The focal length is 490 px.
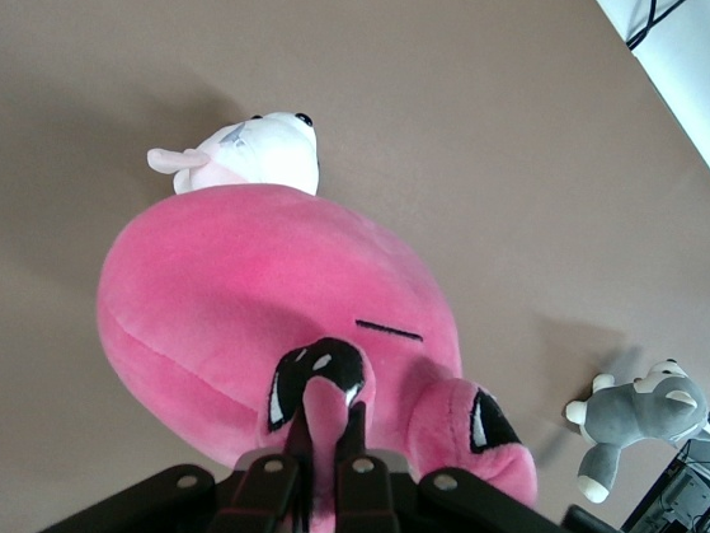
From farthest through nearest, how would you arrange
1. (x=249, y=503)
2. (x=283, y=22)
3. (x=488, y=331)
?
(x=488, y=331) → (x=283, y=22) → (x=249, y=503)

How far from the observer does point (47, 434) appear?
53.5 cm

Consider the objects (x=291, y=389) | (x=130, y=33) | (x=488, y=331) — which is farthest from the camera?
(x=488, y=331)

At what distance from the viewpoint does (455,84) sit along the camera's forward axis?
1.930 ft

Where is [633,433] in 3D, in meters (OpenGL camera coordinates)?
(0.467, -0.280, -0.818)

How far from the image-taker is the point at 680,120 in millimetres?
752

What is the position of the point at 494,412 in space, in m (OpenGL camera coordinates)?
(0.048, -0.050, -0.169)

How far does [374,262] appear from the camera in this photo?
20.8cm

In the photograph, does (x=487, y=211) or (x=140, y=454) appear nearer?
(x=140, y=454)

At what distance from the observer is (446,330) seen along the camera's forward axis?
20.4cm

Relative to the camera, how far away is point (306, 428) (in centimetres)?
14.0

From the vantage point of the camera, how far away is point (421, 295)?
0.208 meters

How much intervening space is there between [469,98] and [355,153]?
6.42 inches

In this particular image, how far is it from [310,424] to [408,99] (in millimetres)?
498

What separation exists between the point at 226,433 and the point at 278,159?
24.1 cm

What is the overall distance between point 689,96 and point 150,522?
907mm

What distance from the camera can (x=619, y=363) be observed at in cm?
89.1

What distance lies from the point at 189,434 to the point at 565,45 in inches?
25.81

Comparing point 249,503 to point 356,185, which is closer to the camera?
point 249,503

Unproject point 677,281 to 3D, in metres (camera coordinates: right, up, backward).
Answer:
(0.587, -0.028, -0.882)

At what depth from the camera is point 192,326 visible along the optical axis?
19.1cm

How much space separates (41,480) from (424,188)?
0.554m

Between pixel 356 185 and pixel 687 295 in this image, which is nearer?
pixel 356 185
